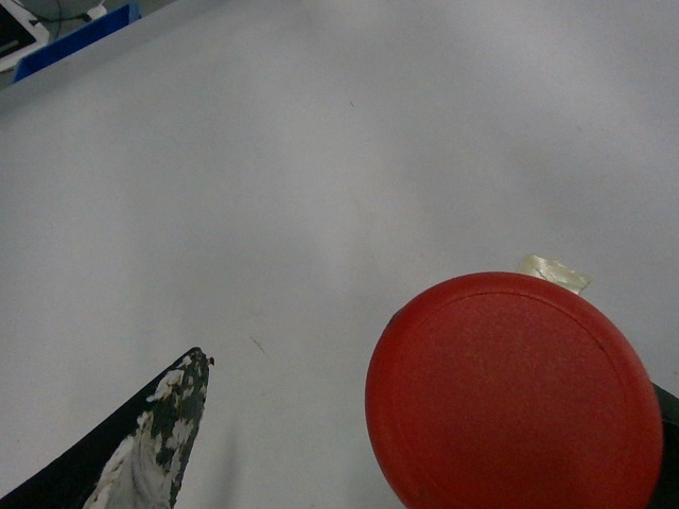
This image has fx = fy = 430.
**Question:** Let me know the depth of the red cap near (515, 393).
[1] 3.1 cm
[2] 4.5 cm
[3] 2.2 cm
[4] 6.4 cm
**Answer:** [4] 6.4 cm

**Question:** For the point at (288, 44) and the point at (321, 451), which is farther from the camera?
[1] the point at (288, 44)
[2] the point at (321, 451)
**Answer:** [1] the point at (288, 44)

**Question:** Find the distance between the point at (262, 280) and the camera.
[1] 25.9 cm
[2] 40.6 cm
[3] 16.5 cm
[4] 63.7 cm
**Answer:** [3] 16.5 cm

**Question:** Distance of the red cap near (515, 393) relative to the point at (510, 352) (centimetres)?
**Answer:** 0.6 cm.

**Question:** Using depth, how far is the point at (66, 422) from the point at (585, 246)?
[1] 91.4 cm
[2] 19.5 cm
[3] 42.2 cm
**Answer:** [2] 19.5 cm

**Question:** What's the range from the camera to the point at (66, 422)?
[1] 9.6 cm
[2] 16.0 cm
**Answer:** [2] 16.0 cm

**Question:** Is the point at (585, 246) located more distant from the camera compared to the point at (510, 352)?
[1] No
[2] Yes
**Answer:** [2] Yes

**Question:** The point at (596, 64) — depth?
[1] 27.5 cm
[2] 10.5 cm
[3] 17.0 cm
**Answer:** [3] 17.0 cm

